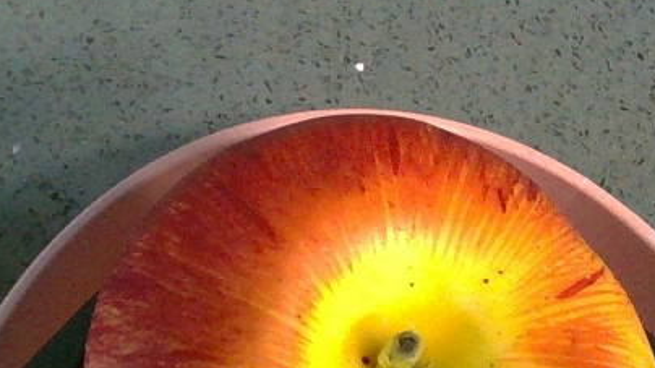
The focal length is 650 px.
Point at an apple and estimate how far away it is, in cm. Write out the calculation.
Pixel: (357, 334)
Endpoints: (91, 325), (641, 325)
Size in pixels = 641 - 91 = 550 px
Physical size ≈ 6.1 cm
Distance = focal length * physical size / size in pixels = 650 * 6.1 / 550 = 7.2 cm
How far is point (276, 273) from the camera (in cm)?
6.9
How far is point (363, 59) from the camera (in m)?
0.203
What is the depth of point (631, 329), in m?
0.071
